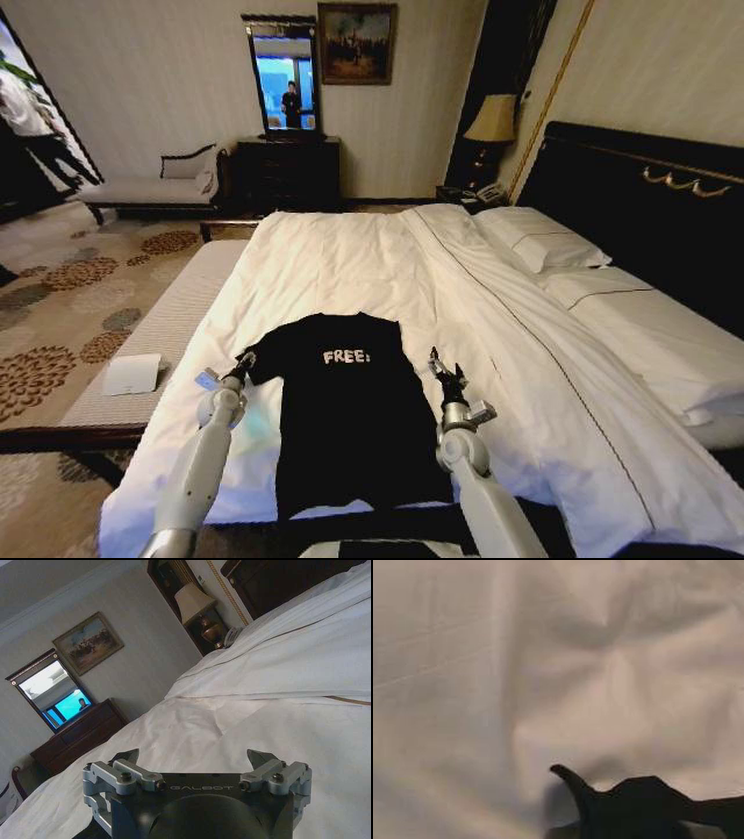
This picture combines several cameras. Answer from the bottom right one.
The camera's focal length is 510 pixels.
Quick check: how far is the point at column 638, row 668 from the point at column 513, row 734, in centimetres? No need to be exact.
16 cm
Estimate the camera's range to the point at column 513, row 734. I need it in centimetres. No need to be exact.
22 cm
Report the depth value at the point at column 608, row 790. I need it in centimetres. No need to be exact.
23 cm
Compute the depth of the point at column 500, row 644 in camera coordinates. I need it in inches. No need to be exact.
9 in
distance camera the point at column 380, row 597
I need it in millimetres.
192 mm
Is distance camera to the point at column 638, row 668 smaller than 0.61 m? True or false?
True
